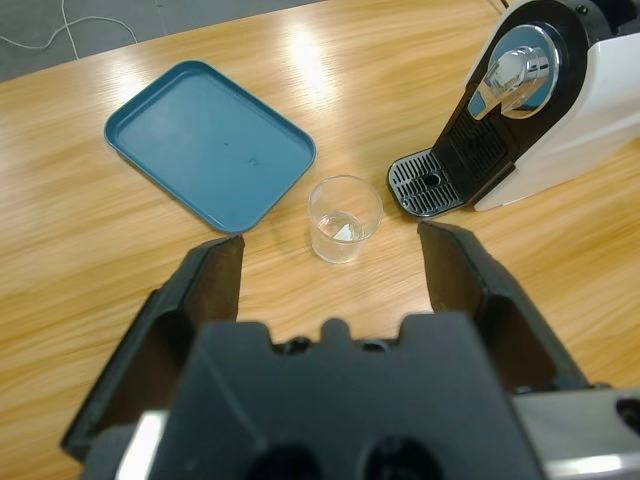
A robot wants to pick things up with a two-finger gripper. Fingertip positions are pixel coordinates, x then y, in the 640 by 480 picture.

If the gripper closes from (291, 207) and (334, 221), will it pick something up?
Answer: Yes

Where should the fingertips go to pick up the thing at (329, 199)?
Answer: [[303, 219], [386, 212]]

